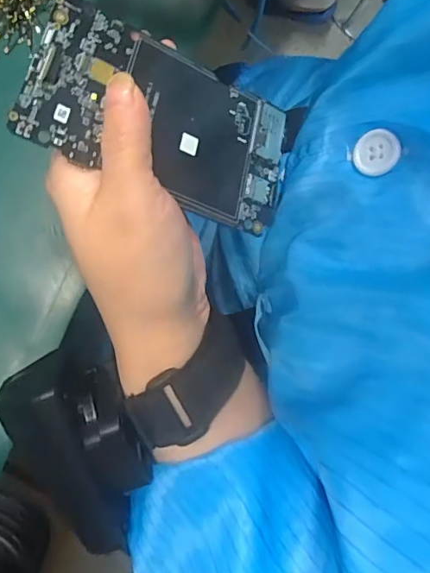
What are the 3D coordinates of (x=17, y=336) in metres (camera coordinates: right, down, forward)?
(-0.109, 0.022, 0.278)

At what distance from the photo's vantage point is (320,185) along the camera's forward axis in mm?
221

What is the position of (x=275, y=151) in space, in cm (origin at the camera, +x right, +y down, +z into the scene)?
(2.8, -6.8, 23.6)

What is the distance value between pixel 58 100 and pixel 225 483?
15.5 cm

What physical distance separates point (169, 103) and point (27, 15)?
0.146 meters

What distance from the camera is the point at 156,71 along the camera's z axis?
0.199 meters

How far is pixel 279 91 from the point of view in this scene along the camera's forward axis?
1.443ft

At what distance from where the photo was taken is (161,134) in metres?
0.202

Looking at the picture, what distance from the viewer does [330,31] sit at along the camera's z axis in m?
0.997

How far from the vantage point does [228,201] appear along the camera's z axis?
22.3 cm

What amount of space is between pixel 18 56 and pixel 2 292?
14.1 centimetres

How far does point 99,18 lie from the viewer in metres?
0.182

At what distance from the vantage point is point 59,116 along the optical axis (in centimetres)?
17.5

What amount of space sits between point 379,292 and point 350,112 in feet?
0.284

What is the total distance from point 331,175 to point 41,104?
12.6 centimetres

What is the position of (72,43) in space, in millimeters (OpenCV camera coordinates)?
(-57, -98, 176)

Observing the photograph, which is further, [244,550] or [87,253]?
[244,550]

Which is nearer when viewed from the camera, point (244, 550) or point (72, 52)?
point (72, 52)

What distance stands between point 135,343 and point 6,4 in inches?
8.87

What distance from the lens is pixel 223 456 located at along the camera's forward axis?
213 millimetres
